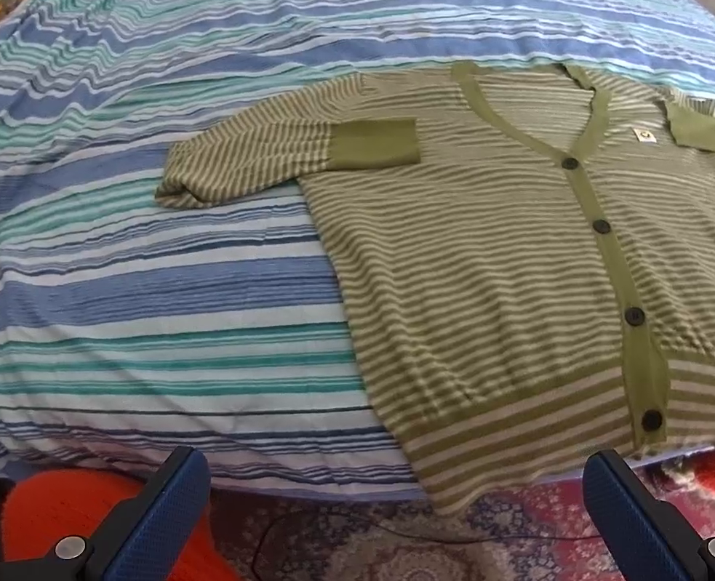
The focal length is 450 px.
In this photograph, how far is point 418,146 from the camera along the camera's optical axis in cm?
42.1

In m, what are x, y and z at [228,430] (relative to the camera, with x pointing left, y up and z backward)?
(0.089, -0.093, -0.286)

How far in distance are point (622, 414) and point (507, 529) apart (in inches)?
18.71

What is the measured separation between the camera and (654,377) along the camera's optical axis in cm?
26.0

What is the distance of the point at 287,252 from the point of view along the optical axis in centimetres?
35.8

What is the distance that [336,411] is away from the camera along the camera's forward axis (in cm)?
28.6

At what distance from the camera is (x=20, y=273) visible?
38.0 cm

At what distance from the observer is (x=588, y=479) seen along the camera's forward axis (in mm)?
96

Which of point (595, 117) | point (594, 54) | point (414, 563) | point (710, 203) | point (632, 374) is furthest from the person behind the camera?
point (414, 563)

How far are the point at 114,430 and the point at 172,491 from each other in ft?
0.839

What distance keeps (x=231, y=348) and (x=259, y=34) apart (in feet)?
1.834

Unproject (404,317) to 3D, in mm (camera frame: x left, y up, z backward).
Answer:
(-32, -18, -306)

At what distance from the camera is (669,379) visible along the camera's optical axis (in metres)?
0.257

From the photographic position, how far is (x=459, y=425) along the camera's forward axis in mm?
272

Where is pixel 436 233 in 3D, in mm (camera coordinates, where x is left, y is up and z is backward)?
(-61, 45, -348)

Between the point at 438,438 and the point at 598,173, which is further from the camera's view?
the point at 598,173

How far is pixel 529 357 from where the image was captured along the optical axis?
0.279 meters

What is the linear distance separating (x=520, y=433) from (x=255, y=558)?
1.884 ft

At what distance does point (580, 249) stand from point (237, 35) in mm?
624

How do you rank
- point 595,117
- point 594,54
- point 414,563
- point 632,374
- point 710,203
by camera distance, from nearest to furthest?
point 632,374 < point 710,203 < point 595,117 < point 594,54 < point 414,563

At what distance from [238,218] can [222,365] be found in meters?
0.142

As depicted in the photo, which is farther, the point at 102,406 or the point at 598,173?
the point at 598,173

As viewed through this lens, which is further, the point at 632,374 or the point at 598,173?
the point at 598,173
